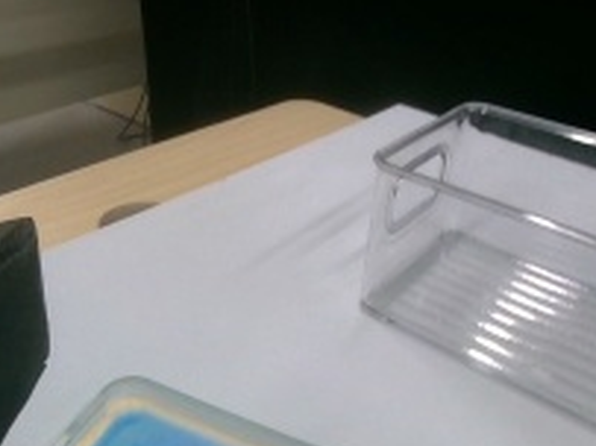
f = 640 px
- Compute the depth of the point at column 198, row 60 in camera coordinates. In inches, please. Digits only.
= 52.7
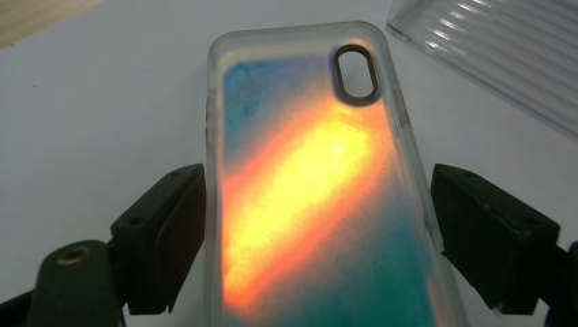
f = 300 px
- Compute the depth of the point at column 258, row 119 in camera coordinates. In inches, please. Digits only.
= 3.7
